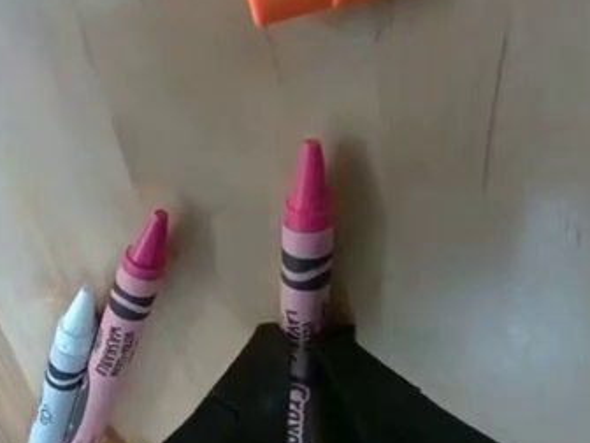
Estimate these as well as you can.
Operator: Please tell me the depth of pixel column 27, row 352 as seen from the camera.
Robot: Approximately 0.123 m
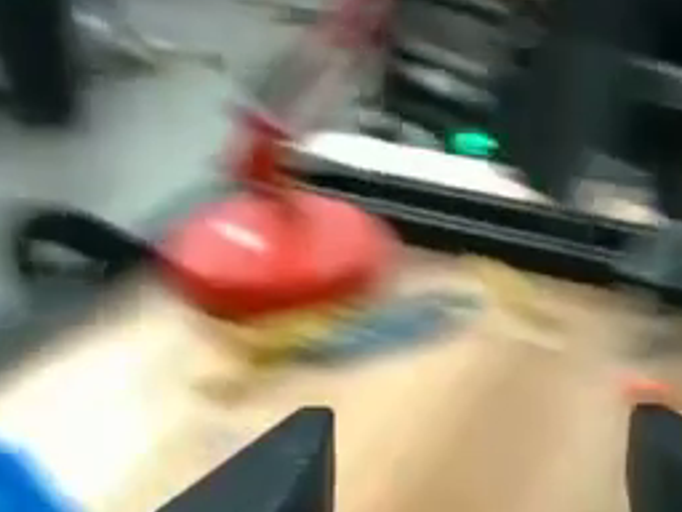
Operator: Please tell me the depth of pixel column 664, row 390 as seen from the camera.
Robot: Approximately 0.468 m
